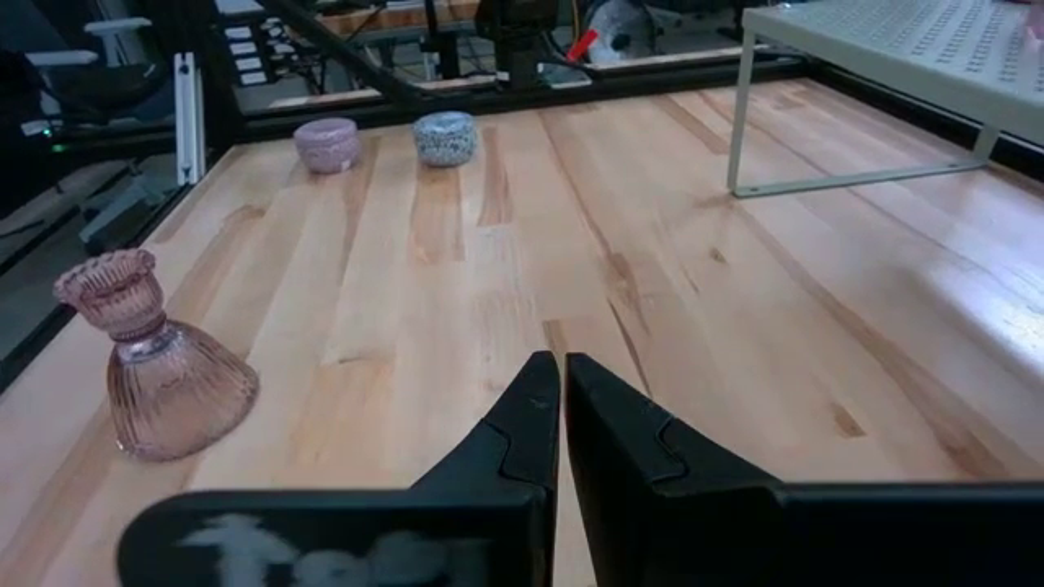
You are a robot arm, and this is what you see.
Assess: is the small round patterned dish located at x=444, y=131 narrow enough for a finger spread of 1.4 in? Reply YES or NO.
NO
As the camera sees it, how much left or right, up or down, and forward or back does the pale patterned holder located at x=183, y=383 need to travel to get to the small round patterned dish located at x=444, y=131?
Right 3.7 in, up 7.8 in, forward 9.7 in
